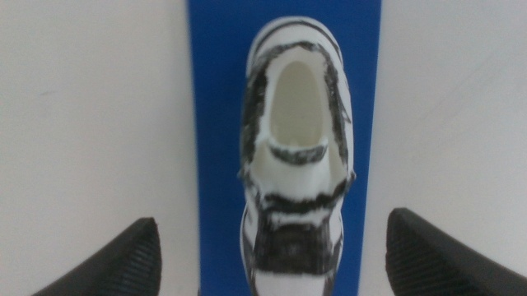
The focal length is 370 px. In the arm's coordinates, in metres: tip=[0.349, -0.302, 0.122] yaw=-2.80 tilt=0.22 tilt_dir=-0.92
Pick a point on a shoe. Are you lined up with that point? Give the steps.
Shoe: at (297, 175)
Spot straight below the gripper: (278, 218)
Offset right in the image ~ 0.008 m
Offset up in the image ~ 0.016 m
Image right, in the arm's axes = (cos(yaw), sin(yaw)) = (cos(-2.80), sin(-2.80)) = (-0.942, -0.335)
Image up, in the arm's axes = (-sin(yaw), cos(yaw)) = (0.335, -0.942)
Move = offset right * image right + offset up * image up = 0.008 * (-0.942, -0.335) + 0.016 * (0.335, -0.942) = (-0.002, -0.018) m
Goal = tip + move = (0.349, -0.302) + (-0.002, -0.018) = (0.347, -0.320) m
Distance to move = sqrt((-0.002)**2 + (-0.018)**2) = 0.018 m
Lined up (within 0.02 m)? 0.018 < 0.02, so yes
